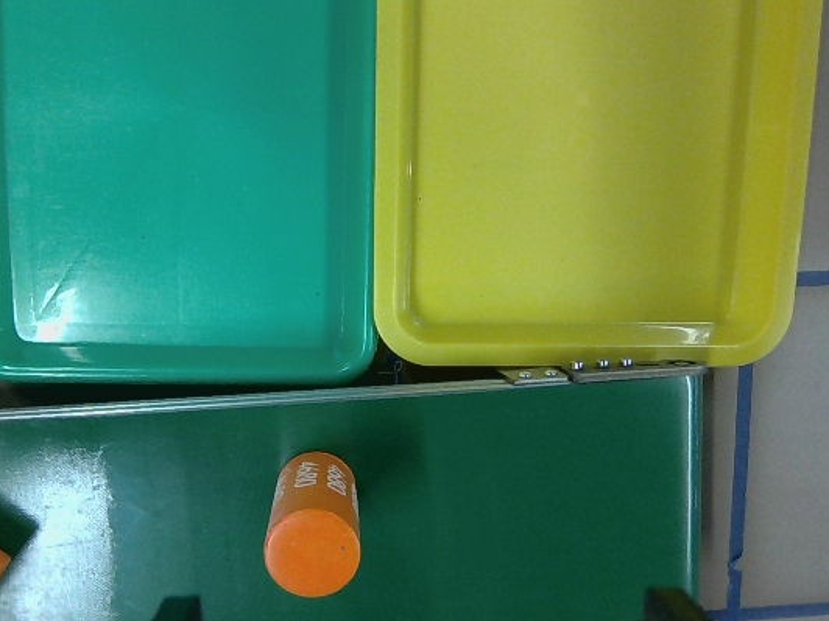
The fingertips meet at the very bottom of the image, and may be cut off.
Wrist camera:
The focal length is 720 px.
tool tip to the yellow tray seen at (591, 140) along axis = 12.6 in
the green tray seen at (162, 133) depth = 17.7 in
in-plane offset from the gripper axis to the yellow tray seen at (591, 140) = 5.2 in to the right, then 6.1 in up
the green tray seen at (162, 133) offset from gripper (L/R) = 5.4 in to the left
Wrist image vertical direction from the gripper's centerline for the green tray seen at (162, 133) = up
